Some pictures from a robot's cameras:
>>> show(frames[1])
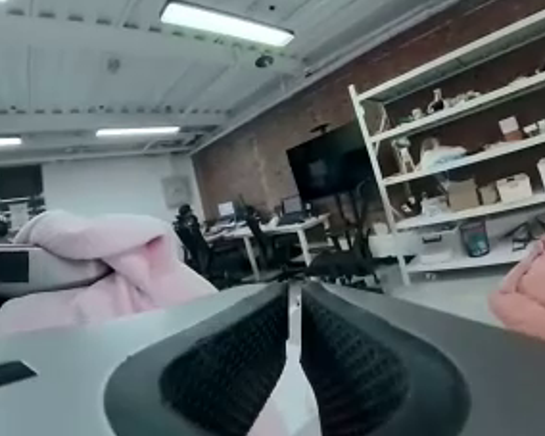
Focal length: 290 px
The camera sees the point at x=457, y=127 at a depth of 2.54 metres.
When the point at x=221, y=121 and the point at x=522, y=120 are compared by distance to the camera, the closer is the point at x=522, y=120.
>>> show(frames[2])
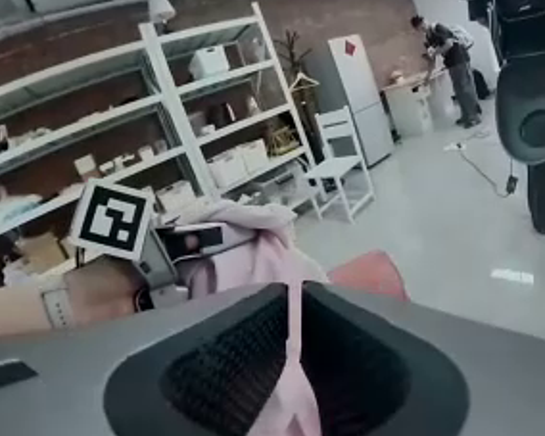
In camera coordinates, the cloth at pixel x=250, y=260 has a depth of 0.32 metres.
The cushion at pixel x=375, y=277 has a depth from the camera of 0.84 metres.
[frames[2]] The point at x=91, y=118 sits 2.19 metres from the camera.
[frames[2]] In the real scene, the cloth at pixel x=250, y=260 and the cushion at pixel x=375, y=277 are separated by 0.63 metres, point to point.
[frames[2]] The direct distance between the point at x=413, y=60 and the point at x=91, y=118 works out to 6.17 metres.
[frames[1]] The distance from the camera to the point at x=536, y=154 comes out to 2.09 metres.
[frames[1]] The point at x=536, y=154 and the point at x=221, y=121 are 4.72 metres apart.
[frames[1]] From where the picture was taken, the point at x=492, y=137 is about 2.32 metres away.
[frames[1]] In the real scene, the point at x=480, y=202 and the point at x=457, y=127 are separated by 0.81 metres, point to point.
